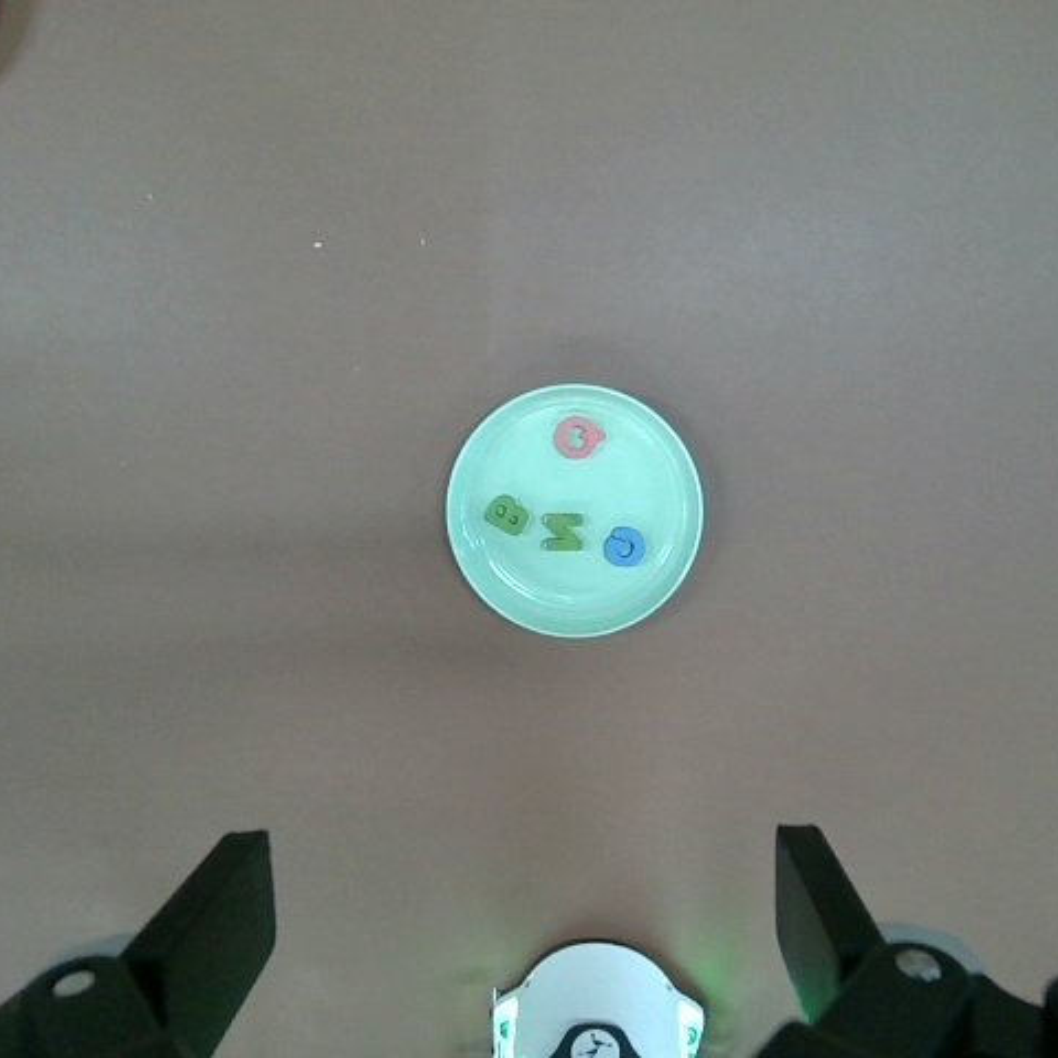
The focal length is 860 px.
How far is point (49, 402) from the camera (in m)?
0.68
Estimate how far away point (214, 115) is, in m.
0.64
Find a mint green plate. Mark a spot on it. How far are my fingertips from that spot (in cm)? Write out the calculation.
Where the fingertips would meet: pixel (523, 843), depth ≈ 16.4 cm
Mint green plate: pixel (571, 486), depth ≈ 67.6 cm
Ahead = object depth − fingertip depth = 67.6 − 16.4 = 51.2 cm
Right of the fingertips ≈ 0.4 cm
Down from the fingertips ≈ -9.7 cm
Distance = √(ahead² + right² + down²) = √(51.2² + 0.4² + (-9.7)²) = 52.1 cm
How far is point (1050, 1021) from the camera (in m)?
0.10
